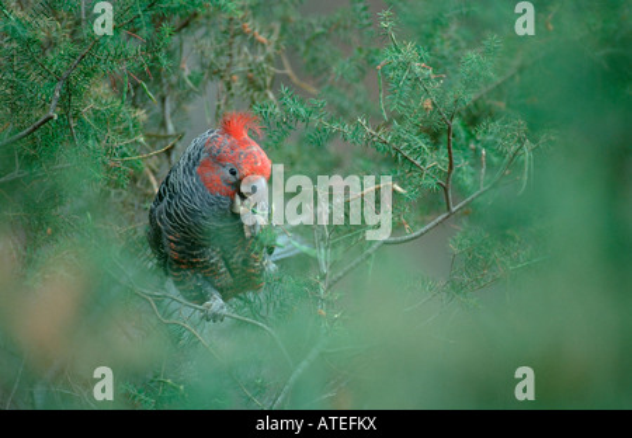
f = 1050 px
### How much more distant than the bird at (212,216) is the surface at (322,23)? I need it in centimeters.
The camera's distance to the surface at (322,23) is greater than its distance to the bird at (212,216) by 22.4 cm.

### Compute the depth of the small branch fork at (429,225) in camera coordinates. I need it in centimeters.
The picture puts the small branch fork at (429,225) at a depth of 100.4 cm.

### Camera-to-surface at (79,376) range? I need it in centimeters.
The camera sees the surface at (79,376) at a depth of 112.1 cm.

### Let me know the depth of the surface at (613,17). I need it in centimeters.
The distance between the lens and the surface at (613,17) is 106.1 cm.

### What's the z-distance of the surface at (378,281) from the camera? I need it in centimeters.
The picture puts the surface at (378,281) at a depth of 107.9 cm.

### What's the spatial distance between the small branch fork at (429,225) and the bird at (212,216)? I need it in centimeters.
Measured point to point, the small branch fork at (429,225) and the bird at (212,216) are 32.1 cm apart.

